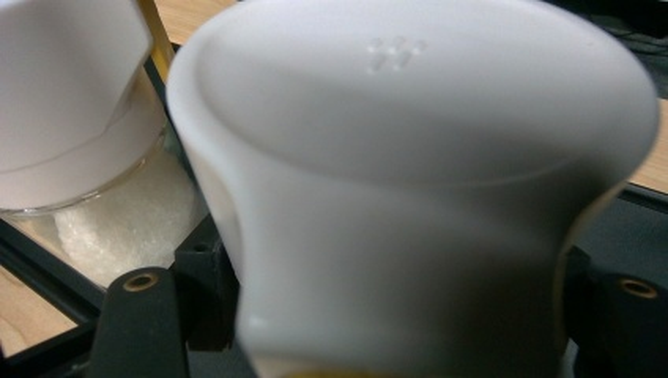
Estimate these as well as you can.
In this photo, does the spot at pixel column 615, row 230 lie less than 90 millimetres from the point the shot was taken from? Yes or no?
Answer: no
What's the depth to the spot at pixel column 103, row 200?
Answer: about 11 centimetres
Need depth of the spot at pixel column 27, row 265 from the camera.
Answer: about 17 centimetres
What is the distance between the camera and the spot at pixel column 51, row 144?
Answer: about 9 centimetres
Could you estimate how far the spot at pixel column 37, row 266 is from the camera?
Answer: about 17 centimetres
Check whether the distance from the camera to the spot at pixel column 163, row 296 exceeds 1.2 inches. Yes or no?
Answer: yes
